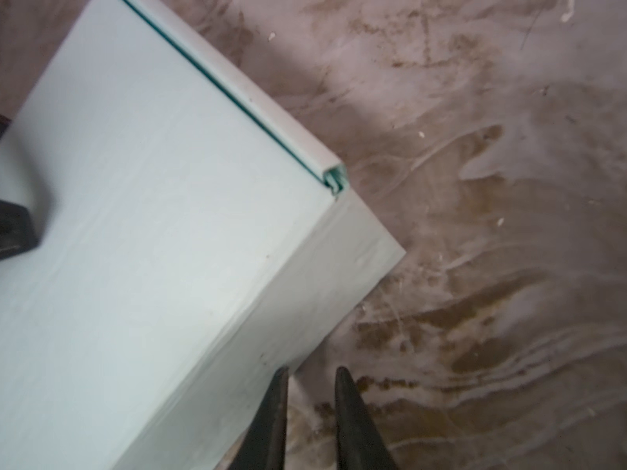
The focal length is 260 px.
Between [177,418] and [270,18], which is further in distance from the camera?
[270,18]

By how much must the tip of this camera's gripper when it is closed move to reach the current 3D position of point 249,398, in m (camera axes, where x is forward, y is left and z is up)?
(0.001, 0.021, -0.006)

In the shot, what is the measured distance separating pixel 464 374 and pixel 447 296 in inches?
1.00

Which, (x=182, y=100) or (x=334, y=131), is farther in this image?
(x=334, y=131)

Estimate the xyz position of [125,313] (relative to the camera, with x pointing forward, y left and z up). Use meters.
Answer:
(0.075, 0.053, -0.021)

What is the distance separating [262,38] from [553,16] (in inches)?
4.29

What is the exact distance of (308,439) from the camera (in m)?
0.104

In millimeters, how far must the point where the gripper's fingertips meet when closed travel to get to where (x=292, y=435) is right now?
28

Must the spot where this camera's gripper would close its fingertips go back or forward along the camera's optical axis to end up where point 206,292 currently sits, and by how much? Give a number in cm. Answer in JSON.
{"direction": "back", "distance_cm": 2.5}

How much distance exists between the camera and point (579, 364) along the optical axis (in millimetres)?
86

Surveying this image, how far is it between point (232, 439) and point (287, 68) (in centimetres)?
14.8

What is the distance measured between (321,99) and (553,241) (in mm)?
96

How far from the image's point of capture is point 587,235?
0.287 feet

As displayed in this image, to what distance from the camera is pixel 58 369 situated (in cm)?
7.8

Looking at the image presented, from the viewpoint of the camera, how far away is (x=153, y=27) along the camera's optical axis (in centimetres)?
7.9

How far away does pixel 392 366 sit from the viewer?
98mm

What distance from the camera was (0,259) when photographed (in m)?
0.079

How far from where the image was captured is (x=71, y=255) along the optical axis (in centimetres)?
8.0

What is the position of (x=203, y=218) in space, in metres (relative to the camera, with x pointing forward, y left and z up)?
(0.071, 0.030, 0.004)

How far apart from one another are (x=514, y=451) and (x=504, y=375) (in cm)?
2.3

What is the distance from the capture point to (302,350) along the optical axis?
0.099 m

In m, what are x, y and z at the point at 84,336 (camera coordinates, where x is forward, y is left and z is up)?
(0.077, 0.067, -0.028)

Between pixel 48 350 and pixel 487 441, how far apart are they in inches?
5.68

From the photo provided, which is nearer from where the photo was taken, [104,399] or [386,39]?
[104,399]

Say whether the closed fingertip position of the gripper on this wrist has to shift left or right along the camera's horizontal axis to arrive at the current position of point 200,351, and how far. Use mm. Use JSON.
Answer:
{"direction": "left", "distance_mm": 28}
